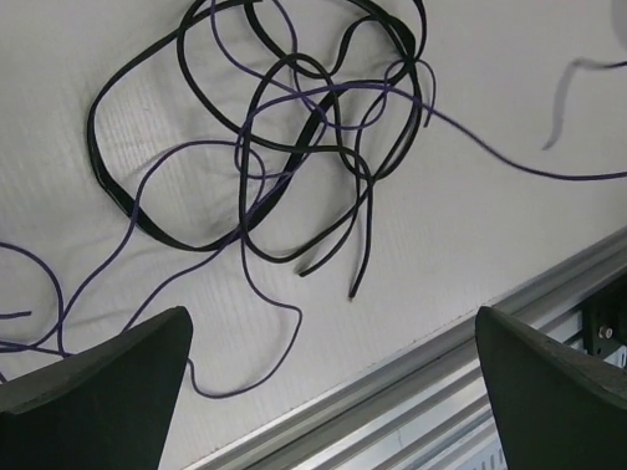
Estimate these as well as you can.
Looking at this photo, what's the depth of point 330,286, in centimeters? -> Approx. 29.9 cm
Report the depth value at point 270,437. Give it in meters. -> Approx. 0.297 m
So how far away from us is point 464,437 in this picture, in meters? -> Approx. 0.386 m
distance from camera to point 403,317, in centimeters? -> Approx. 33.4 cm
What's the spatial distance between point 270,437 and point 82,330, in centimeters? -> Approx. 13.1 cm
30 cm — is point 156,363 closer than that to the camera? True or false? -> True
